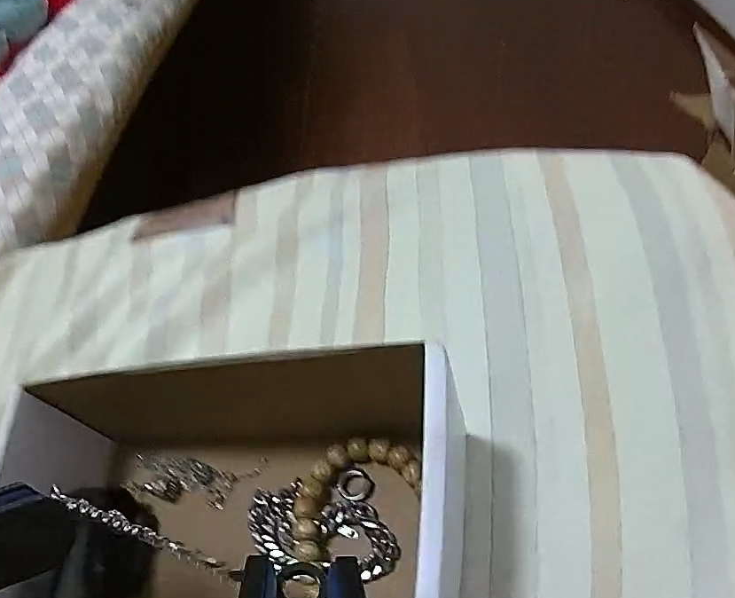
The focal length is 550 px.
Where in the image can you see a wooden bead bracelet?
(376,452)

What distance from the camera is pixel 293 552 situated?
0.197 metres

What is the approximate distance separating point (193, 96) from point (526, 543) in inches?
58.31

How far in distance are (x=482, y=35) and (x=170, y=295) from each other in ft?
3.919

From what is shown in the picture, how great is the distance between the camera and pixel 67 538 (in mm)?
113

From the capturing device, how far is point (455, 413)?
0.165 meters

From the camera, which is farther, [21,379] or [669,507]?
[21,379]

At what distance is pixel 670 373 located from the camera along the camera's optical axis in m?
0.200

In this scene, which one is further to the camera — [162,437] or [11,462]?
[162,437]

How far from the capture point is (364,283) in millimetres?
267

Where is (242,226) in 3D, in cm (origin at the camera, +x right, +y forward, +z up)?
(-7.1, 31.2, 4.4)

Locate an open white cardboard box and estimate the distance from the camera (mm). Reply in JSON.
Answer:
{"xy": [438, 488], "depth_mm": 131}

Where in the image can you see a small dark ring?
[302,590]

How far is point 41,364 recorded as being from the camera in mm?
302

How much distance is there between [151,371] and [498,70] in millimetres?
1135

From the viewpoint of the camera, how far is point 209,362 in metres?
0.177

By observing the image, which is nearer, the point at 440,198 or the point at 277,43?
the point at 440,198

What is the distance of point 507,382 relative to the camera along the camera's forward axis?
0.718 feet

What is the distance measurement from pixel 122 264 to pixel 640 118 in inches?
38.80

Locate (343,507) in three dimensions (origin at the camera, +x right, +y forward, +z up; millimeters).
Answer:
(-9, 202, -81)
